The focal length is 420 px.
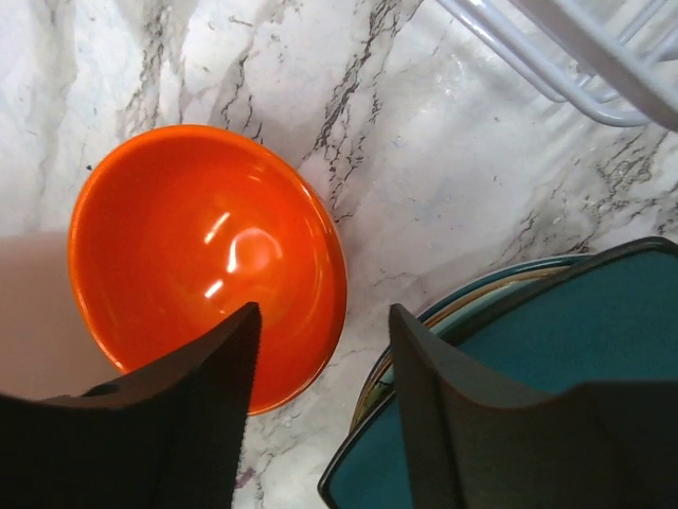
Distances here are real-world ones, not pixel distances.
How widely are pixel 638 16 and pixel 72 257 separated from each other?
232 mm

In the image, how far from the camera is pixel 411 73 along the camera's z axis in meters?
0.173

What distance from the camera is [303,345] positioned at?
6.51 inches

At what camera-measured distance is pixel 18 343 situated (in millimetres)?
168

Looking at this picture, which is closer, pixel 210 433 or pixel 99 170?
pixel 210 433

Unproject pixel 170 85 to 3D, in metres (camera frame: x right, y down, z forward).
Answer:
(-0.082, -0.083, 0.196)

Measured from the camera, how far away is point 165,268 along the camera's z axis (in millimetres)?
183

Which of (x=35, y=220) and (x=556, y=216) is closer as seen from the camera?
(x=556, y=216)

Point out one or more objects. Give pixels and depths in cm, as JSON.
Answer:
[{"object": "bench", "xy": [445, 159], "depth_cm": 17.9}]

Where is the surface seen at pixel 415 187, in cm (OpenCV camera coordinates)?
(3.3, -3.2, 18.4)

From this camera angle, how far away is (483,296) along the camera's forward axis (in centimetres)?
15.9

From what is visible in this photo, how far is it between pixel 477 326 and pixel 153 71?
7.35 inches

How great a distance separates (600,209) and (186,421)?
0.173 metres

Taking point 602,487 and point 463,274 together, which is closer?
point 602,487

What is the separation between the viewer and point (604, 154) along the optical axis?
166 mm

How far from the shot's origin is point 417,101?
17.5 cm

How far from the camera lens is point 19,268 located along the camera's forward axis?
0.177m

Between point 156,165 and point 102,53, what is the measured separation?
0.302 ft
